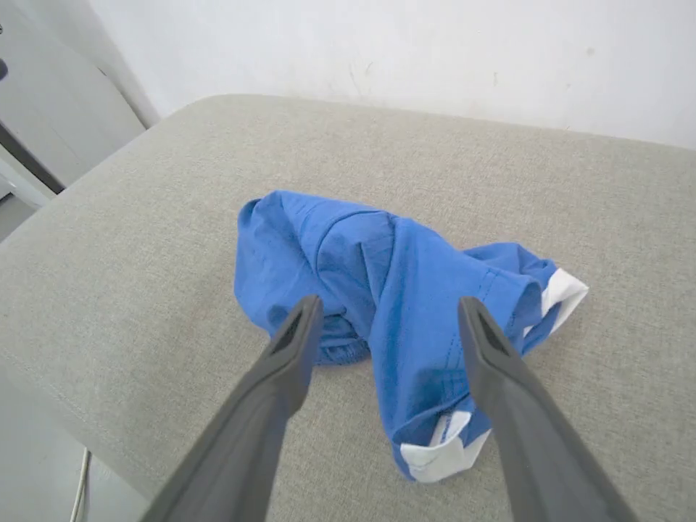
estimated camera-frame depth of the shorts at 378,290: 19.4 cm
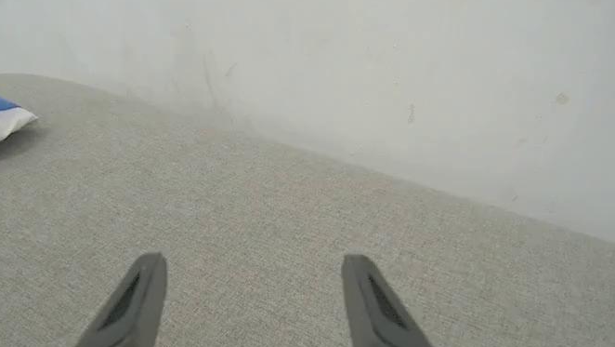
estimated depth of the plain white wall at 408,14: 44.9 cm
